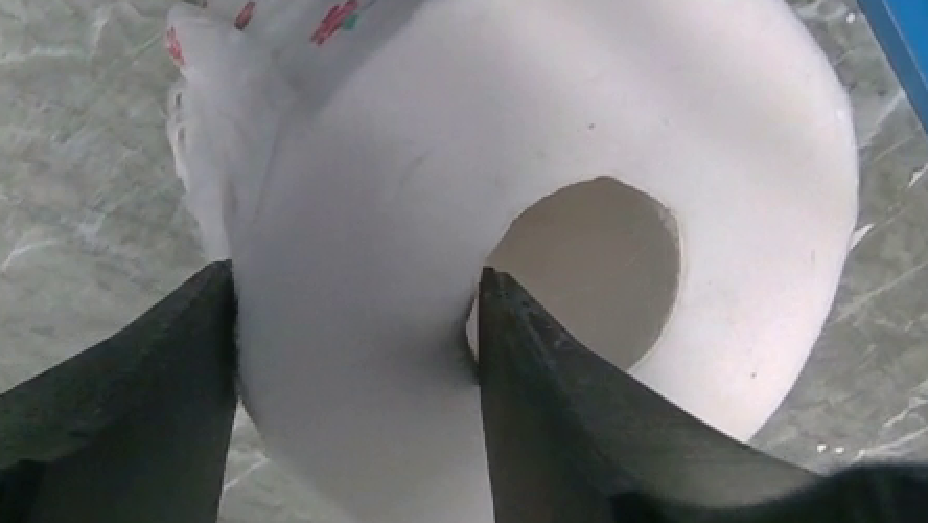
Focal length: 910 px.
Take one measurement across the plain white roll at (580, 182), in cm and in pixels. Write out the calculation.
Physical size ≈ 10.0 cm
Opposite edges: (237, 282), (847, 105)
Size in the image = √((847 − 237)² + (282 − 105)²) = 635 px
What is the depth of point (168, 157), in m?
0.23
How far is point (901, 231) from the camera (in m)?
0.33
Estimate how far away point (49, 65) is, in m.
0.22
